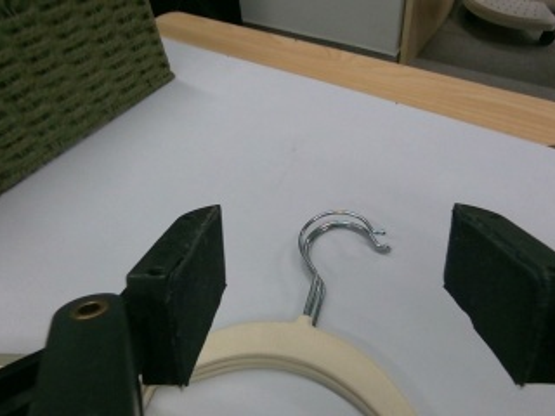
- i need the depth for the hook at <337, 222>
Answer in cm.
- 25.4 centimetres
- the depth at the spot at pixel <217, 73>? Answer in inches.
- 15.7 inches
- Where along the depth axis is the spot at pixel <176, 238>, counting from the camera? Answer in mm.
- 84 millimetres
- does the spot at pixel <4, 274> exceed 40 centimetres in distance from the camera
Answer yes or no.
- no
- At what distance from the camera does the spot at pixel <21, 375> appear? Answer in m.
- 0.064 metres
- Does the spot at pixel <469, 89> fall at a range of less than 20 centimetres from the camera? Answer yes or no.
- no
